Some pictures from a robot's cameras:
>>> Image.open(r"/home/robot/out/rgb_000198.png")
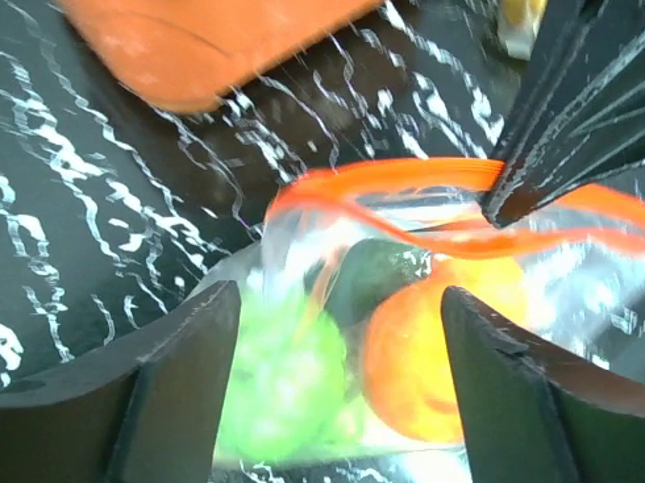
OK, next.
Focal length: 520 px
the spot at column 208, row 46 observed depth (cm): 36
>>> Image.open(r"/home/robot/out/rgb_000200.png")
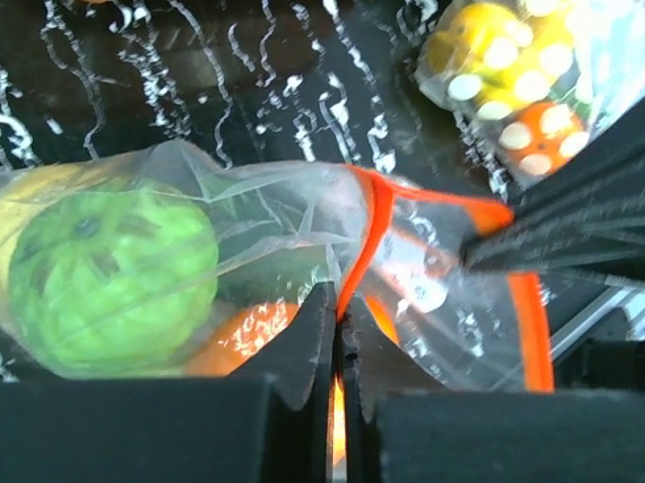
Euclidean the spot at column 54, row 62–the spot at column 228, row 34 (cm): 13
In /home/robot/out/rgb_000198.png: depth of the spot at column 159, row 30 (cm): 33
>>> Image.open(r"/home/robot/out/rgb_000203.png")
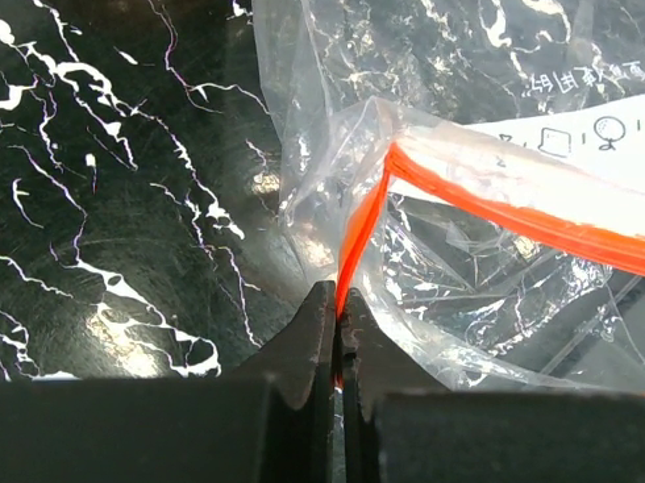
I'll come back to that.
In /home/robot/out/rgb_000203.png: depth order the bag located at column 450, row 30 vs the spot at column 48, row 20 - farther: bag located at column 450, row 30
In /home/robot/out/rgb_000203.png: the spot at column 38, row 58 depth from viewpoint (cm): 27
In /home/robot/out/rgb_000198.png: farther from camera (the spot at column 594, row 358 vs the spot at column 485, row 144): spot at column 485, row 144
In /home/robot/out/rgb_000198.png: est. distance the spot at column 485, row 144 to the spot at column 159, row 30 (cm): 28
